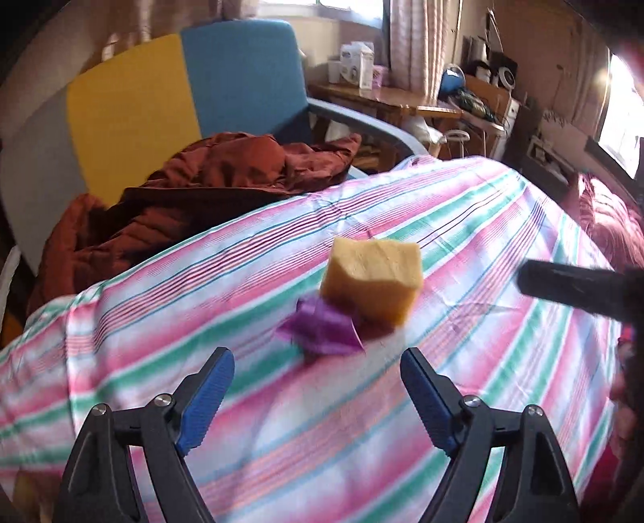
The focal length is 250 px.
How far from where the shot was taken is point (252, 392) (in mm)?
158

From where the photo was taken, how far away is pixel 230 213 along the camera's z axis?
318 mm

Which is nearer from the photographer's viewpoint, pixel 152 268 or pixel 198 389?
pixel 198 389

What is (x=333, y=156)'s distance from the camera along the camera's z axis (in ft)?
1.372

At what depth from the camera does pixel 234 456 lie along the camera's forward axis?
0.127 m

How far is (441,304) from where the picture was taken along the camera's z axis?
0.207 meters

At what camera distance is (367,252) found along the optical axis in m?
0.167

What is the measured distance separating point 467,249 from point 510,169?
1.485 feet

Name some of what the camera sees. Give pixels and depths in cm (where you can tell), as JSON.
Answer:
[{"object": "rust-brown jacket", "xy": [201, 193], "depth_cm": 30.5}, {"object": "blurred black bar", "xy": [580, 286]}, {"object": "red blanket", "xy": [612, 225]}, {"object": "striped bedsheet", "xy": [463, 225], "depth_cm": 28.0}, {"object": "yellow sponge block", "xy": [372, 278], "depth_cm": 15.6}]

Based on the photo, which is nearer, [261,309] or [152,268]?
[261,309]

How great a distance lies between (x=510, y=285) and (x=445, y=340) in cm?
12.9

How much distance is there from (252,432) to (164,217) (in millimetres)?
307

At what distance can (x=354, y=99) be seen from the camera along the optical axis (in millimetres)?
733

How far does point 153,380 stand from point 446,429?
0.645ft

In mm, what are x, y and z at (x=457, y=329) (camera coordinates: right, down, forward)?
(124, 42, 192)

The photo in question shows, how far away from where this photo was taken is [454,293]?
21.5cm

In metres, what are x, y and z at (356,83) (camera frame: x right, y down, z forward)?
(0.176, -0.869, 0.821)

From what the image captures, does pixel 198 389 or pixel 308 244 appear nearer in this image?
pixel 198 389
